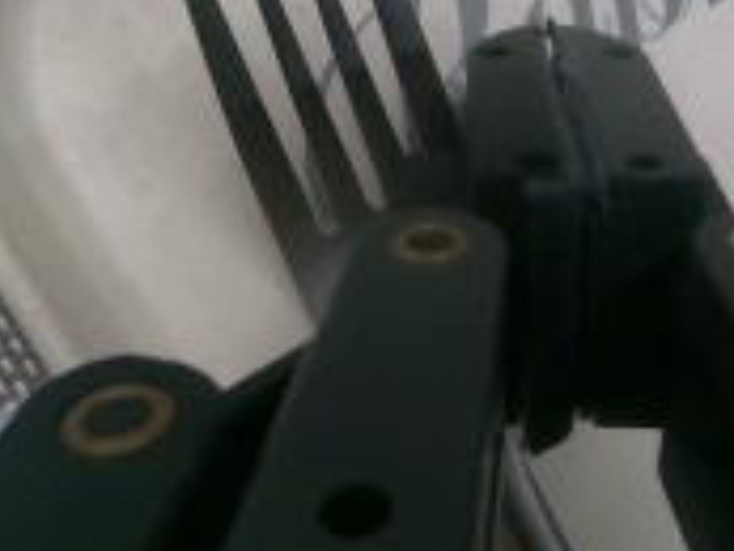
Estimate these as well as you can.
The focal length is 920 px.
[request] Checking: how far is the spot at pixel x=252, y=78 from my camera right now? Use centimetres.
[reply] 10.4 centimetres
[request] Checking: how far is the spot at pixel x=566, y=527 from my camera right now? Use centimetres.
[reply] 10.8 centimetres
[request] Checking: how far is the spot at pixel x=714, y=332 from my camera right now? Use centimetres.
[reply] 7.1 centimetres
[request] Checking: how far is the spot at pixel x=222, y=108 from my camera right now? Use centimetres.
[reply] 10.3 centimetres
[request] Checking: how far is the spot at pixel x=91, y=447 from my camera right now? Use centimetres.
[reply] 6.4 centimetres
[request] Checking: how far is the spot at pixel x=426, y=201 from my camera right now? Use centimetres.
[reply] 8.8 centimetres
